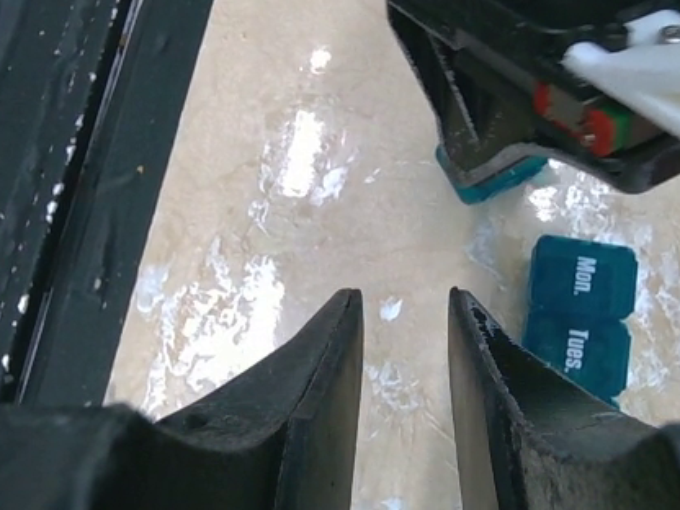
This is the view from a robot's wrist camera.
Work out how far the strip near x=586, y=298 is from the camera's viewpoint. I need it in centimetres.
23.5 centimetres
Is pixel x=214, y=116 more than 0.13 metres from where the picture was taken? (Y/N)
Y
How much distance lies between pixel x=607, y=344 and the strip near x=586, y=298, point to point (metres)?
0.018 metres
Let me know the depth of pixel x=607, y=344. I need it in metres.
0.231 metres
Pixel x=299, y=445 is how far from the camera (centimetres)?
7.0 centimetres
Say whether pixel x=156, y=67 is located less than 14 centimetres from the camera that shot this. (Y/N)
N
